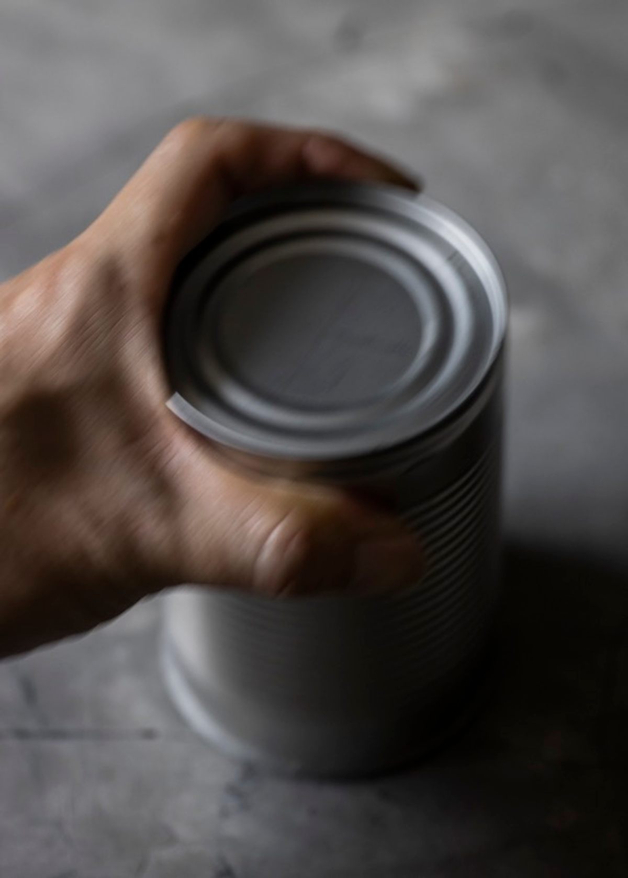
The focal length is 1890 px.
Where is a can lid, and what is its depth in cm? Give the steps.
Position in the image: (331, 322)
Edges: (168, 362), (502, 283)
Size in pixels = √((502 - 168)² + (362 - 283)²) = 343 px
Physical size ≈ 7.2 cm
Distance from the camera = focal length × physical size / size in pixels = 1890 × 7.2 / 343 = 39.7 cm
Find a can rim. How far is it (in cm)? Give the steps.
Position in the image: (387, 205)
Edges: (213, 440), (453, 211)
Size in pixels = √((453 - 213)² + (440 - 211)²) = 332 px
Physical size ≈ 7.1 cm
Distance from the camera = focal length × physical size / size in pixels = 1890 × 7.1 / 332 = 40.4 cm
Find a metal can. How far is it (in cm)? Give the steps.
Position in the image: (351, 411)
Edges: (338, 775), (351, 187)
Size in pixels = √((351 - 338)² + (775 - 187)²) = 588 px
Physical size ≈ 12.7 cm
Distance from the camera = focal length × physical size / size in pixels = 1890 × 12.7 / 588 = 40.8 cm
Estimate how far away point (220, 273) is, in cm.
41.1
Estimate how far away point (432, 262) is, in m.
0.41
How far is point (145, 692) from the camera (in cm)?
47.4
